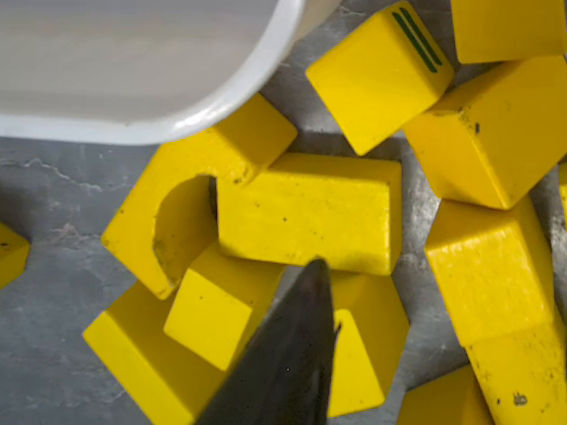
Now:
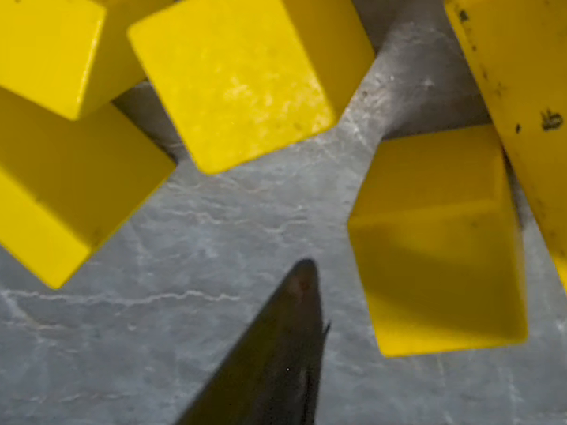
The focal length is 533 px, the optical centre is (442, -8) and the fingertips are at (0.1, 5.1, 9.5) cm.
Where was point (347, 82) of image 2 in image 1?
[393, 363]
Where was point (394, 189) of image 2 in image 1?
out of view
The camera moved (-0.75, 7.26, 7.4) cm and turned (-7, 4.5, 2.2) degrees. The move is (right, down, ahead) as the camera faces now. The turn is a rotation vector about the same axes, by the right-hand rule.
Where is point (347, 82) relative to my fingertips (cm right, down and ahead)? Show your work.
In image 1: (393, 363)
Lens distortion: small, but non-square pixels can throw off triangulation
Depth by eye ≈ 10.6 cm
Right of the camera = (x − centre x) × depth ÷ focal length = (347 − 442) × 10.6 ÷ 533 = -1.9 cm
Down from the camera = (y − centre y) × depth ÷ focal length = (82 − (-8)) × 10.6 ÷ 533 = 1.8 cm
From the fingertips = (right, down, depth) − fingertips = (-1.9, 1.8, 10.6) − (0.1, 5.1, 9.5) = (-2.0, -3.3, 1.1) cm
Is that point where the fingertips would close? no
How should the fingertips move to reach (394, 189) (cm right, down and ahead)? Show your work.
In image 1: out of view, so can't triangulate
Depth by eye ≈ 10.6 cm
Right of the camera ≈ -1.0 cm
Down from the camera ≈ 3.7 cm
From the fingertips = (right, down, depth) − fingertips = (-1.0, 3.7, 10.6) − (0.1, 5.1, 9.5) = (-1.1, -1.4, 1.1) cm
Is that point where the fingertips would close? no
